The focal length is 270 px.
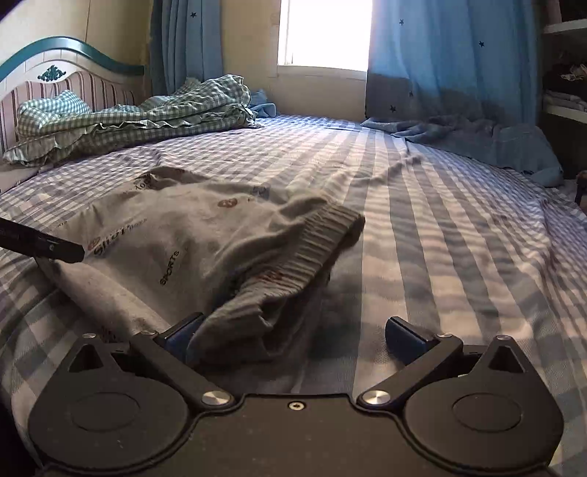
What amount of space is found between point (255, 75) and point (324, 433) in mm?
1577

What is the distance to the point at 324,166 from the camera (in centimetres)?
47.6

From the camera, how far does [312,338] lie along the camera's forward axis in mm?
141

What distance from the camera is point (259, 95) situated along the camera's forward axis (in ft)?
4.02

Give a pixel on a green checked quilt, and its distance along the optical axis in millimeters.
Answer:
(139, 114), 659 millimeters

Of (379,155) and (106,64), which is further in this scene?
(106,64)

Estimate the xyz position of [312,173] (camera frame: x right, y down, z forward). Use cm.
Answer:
(2.5, -12.7, 43.1)

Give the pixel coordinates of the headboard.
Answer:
(55, 77)

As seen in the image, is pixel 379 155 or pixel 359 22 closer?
pixel 379 155

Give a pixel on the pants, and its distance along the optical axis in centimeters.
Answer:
(176, 235), 18.5 centimeters

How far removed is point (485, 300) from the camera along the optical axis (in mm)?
188

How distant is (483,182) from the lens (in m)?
0.52

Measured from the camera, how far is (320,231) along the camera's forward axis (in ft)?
0.50

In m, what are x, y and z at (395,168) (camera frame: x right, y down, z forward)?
(0.189, -0.162, 0.490)

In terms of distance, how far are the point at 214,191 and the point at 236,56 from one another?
1.42 metres

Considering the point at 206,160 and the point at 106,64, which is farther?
the point at 106,64

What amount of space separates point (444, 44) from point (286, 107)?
91.9 centimetres

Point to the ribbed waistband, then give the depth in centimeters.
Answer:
(316, 246), 14.7 centimeters

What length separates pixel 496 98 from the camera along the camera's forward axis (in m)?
0.95

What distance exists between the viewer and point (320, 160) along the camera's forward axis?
50.8cm

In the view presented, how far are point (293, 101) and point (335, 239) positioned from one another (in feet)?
4.53
